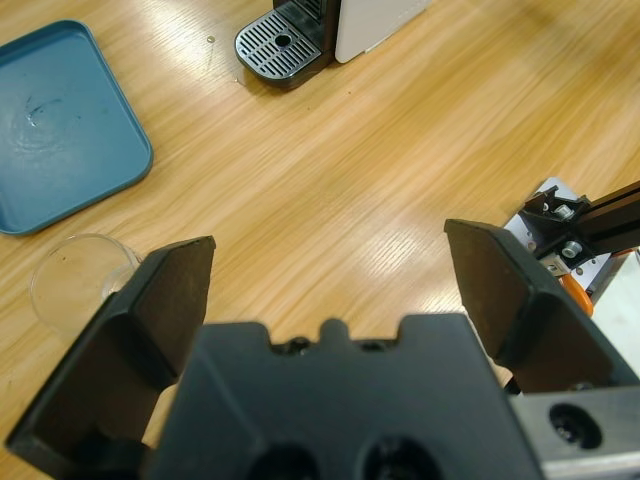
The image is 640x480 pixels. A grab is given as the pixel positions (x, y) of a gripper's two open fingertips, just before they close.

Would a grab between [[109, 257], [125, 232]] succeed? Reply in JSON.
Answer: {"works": true}

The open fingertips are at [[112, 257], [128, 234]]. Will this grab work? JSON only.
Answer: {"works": true}

